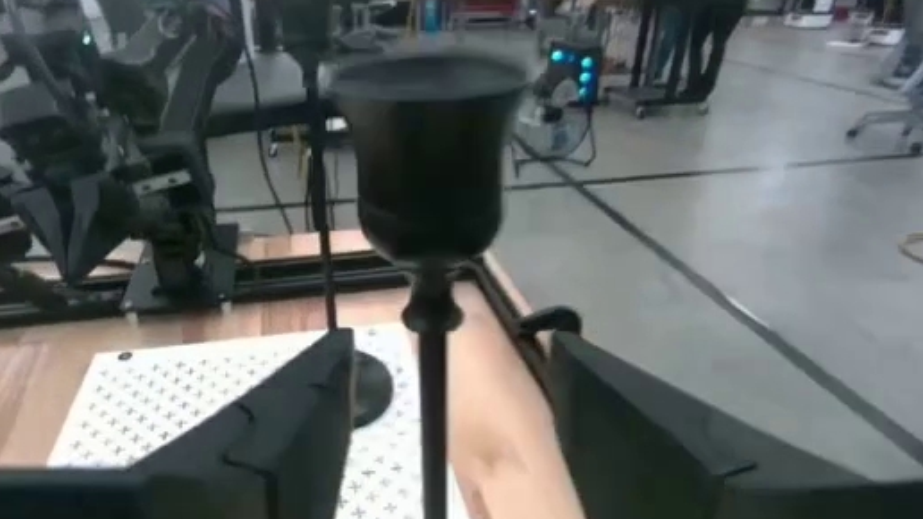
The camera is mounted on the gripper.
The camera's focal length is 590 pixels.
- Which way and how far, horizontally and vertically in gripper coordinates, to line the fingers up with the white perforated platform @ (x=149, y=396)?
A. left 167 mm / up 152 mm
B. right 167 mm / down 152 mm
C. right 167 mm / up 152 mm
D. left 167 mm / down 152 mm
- D.
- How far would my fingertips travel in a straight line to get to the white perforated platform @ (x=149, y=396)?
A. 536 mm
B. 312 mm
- B.
